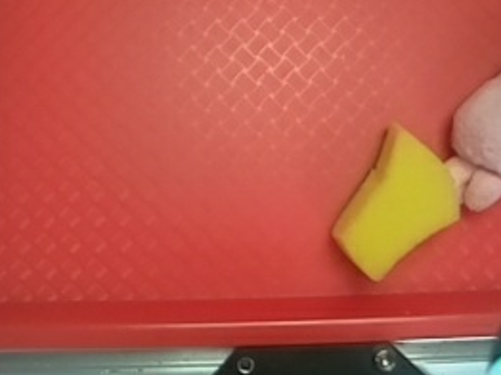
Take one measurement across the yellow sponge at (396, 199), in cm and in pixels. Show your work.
Physical size ≈ 5.3 cm
Edge pixels: (345, 252), (438, 158)
Size in pixels = √((438 − 345)² + (252 − 158)²) = 132 px
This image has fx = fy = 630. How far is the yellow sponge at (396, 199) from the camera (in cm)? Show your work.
Depth = focal length × physical size ÷ size in pixels = 630 × 5.3 ÷ 132 = 25.3 cm
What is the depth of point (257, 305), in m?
0.28
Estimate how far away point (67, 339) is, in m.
0.27
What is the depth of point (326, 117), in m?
0.29
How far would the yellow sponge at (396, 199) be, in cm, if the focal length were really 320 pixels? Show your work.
Depth = focal length × physical size ÷ size in pixels = 320 × 5.3 ÷ 132 = 12.8 cm
